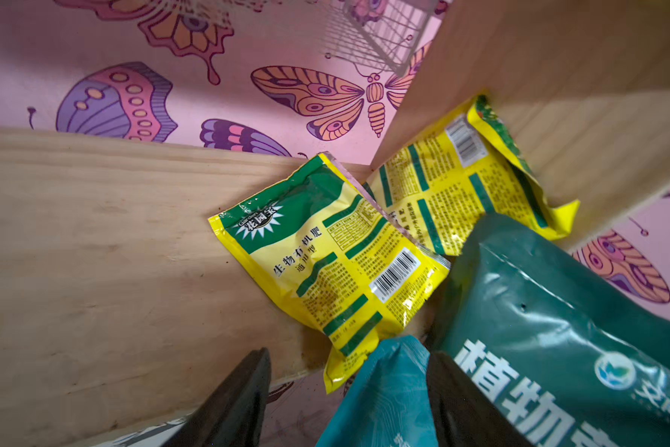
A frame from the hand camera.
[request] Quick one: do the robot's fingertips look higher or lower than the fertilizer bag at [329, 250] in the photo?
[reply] lower
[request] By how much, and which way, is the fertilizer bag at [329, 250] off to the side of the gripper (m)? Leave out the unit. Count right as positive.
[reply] -0.014
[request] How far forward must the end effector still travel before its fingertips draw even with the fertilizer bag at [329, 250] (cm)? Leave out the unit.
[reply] 8.2
